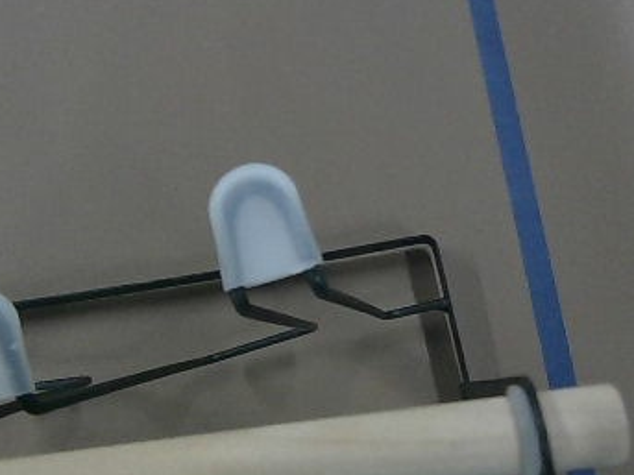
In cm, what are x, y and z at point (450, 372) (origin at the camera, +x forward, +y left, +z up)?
(32.2, -5.0, -5.0)

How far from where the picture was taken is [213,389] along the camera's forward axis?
1.078ft

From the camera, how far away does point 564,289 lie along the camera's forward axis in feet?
1.067

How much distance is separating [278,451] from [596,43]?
25.5 centimetres

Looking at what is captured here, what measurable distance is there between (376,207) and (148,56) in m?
0.116

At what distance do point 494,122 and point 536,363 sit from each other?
95mm

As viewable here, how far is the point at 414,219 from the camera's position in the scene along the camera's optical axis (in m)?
0.335

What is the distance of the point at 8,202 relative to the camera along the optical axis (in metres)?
0.352

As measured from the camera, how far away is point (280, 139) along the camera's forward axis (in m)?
0.347

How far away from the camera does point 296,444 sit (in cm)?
14.7

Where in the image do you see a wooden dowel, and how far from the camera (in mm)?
(169, 472), 148 mm

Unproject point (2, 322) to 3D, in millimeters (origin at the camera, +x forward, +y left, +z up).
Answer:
(176, 65, -18)

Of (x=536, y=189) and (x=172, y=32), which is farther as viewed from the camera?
(x=172, y=32)

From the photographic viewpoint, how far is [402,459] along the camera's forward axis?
0.473 feet

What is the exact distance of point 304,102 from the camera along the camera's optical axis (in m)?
0.349

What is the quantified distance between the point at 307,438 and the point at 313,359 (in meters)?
0.181

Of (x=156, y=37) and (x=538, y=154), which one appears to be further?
(x=156, y=37)

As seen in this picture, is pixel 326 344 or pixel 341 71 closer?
pixel 326 344
